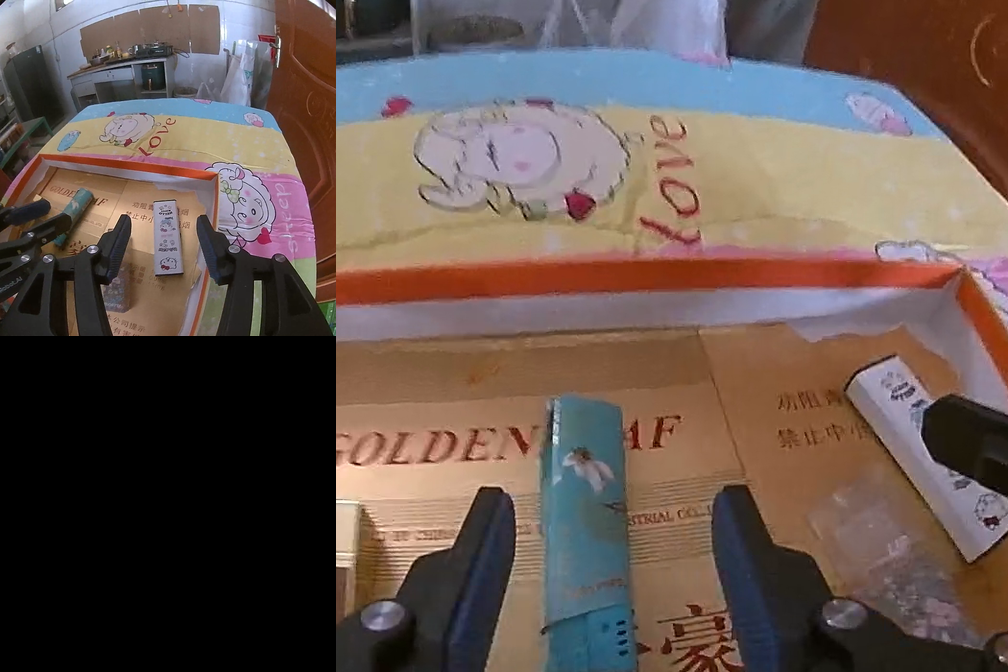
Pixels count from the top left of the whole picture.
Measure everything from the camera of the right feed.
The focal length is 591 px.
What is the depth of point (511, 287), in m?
0.185
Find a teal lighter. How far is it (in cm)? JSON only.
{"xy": [586, 539], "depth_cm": 14.2}
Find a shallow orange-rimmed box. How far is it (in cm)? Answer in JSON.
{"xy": [547, 277], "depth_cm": 18.4}
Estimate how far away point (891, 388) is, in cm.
18.8
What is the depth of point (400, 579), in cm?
14.1
